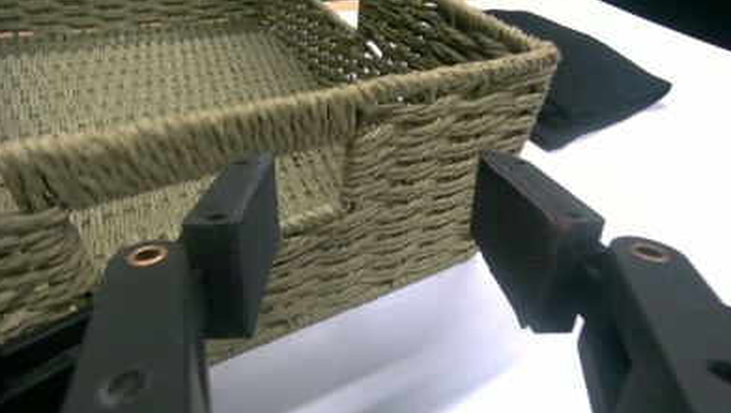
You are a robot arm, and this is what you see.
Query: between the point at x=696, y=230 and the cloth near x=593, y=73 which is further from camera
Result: The cloth near x=593, y=73.
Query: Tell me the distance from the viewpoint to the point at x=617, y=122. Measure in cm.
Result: 36.9 cm.
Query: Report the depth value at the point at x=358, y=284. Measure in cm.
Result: 18.8 cm.
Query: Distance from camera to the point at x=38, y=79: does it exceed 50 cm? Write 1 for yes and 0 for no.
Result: 0
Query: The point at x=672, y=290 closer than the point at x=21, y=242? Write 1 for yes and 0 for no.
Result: 1
